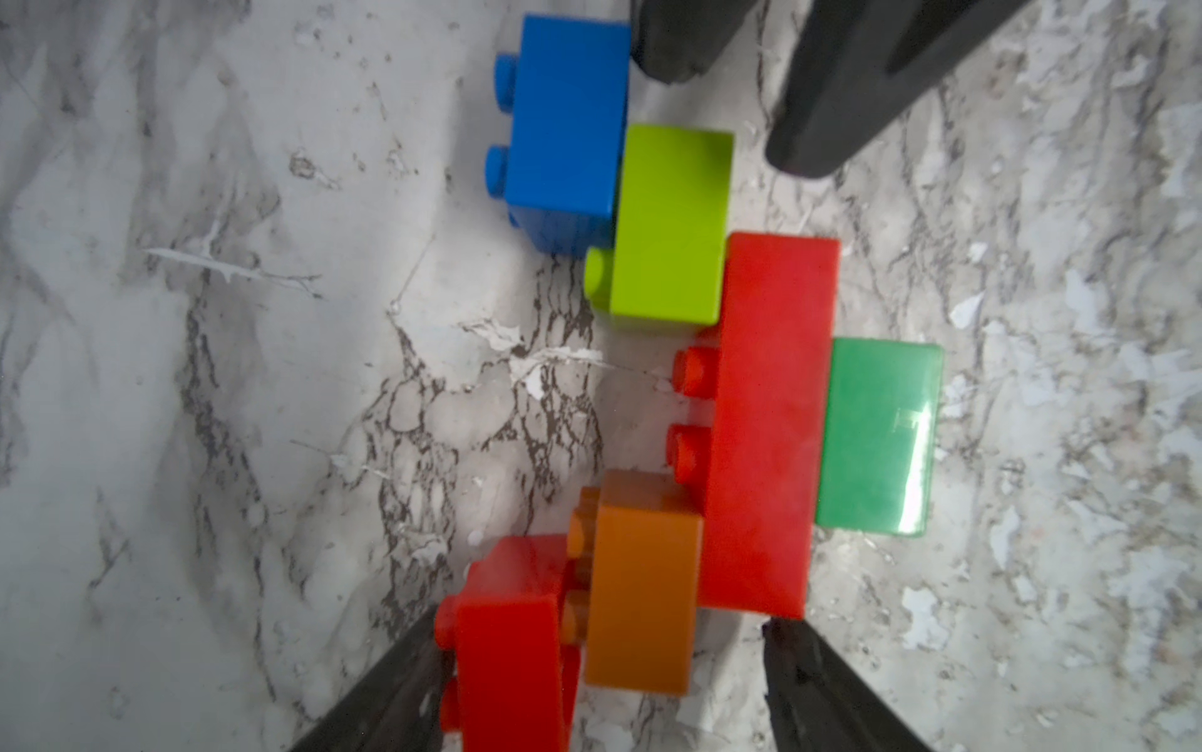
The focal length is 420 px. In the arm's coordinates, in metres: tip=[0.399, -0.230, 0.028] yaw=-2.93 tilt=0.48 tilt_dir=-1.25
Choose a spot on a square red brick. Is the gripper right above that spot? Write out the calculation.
Square red brick: pixel (514, 650)
Where the gripper would land: (606, 622)
Gap right in the picture: about -0.015 m
Gap up in the picture: about 0.006 m (as if seen from straight overhead; perspective puts the point's pixel below the landing spot)
Picture right, in the arm's axes = (cos(yaw), sin(yaw)) = (cos(-2.93), sin(-2.93)) = (-0.978, -0.210)
Picture up, in the arm's axes = (-sin(yaw), cos(yaw)) = (0.210, -0.978)
Move = gap right * picture right + gap up * picture up = -0.015 * (-0.978, -0.210) + 0.006 * (0.210, -0.978) = (0.016, -0.003) m
New position = tip + move = (0.399, -0.230) + (0.016, -0.003) = (0.415, -0.233) m
Length of the move = sqrt(0.016^2 + (-0.003)^2) = 0.016 m
Lined up (within 0.02 m)? 0.016 < 0.02, so yes
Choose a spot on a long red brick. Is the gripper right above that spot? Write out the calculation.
Long red brick: pixel (767, 417)
Where the gripper would land: (606, 622)
Gap right in the picture: about 0.031 m
Gap up in the picture: about 0.044 m
Picture right, in the arm's axes = (cos(yaw), sin(yaw)) = (cos(-2.93), sin(-2.93)) = (-0.978, -0.210)
Picture up, in the arm's axes = (-sin(yaw), cos(yaw)) = (0.210, -0.978)
Move = gap right * picture right + gap up * picture up = 0.031 * (-0.978, -0.210) + 0.044 * (0.210, -0.978) = (-0.021, -0.050) m
New position = tip + move = (0.399, -0.230) + (-0.021, -0.050) = (0.378, -0.280) m
Length of the move = sqrt((-0.021)^2 + (-0.050)^2) = 0.054 m
Lined up (within 0.02 m)? 0.054 >= 0.02, so no
